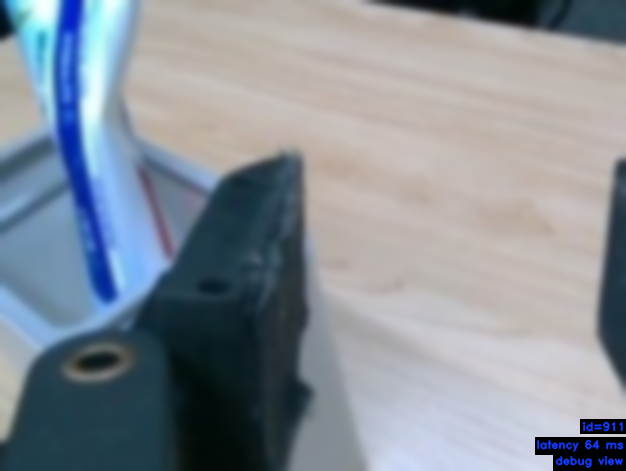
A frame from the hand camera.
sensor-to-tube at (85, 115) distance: 0.262 m
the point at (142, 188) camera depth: 0.277 m
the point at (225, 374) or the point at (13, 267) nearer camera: The point at (225, 374)
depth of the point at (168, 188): 0.300 m
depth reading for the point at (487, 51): 0.524 m
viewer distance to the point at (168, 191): 0.301 m
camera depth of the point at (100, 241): 0.269 m
